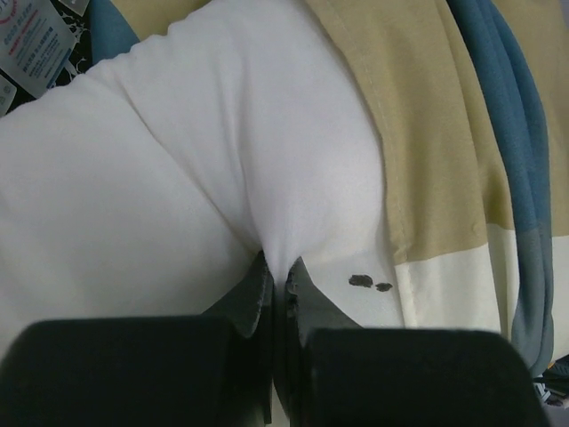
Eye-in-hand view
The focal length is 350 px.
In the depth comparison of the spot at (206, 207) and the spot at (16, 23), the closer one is the spot at (206, 207).
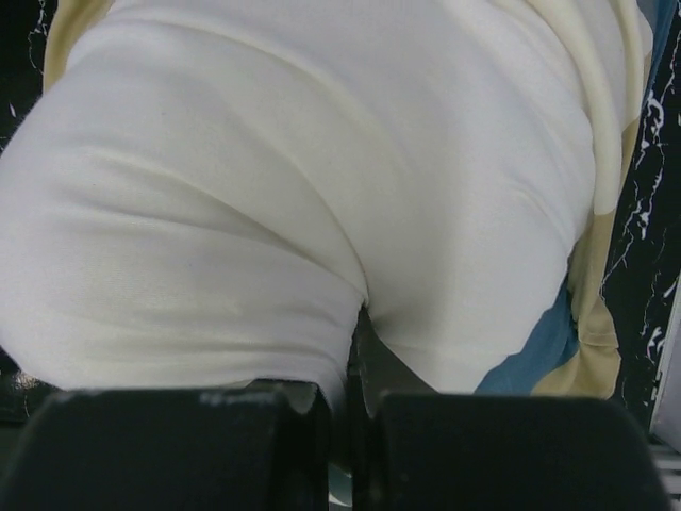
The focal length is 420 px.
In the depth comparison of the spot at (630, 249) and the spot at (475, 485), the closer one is the spot at (475, 485).
